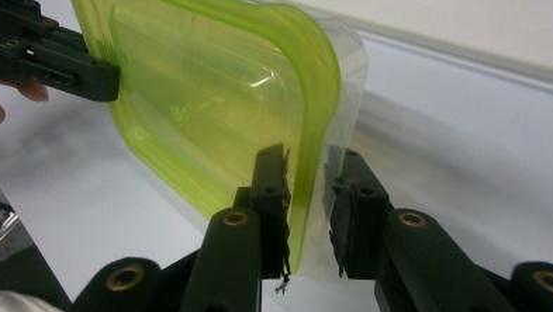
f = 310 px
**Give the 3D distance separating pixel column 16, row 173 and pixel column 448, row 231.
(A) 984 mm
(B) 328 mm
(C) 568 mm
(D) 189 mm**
B

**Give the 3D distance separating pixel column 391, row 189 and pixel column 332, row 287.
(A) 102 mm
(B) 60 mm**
B

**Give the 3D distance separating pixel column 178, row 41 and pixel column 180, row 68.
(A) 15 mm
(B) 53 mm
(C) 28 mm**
A

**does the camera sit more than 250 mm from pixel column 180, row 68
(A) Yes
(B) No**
B

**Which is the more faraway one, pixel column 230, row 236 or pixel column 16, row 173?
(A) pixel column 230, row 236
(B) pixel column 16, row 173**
B

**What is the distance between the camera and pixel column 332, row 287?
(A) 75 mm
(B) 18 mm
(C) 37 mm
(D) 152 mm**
D

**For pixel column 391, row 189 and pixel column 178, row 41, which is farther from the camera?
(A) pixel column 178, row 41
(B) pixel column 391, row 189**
B

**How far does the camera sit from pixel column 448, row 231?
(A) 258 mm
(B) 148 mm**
B

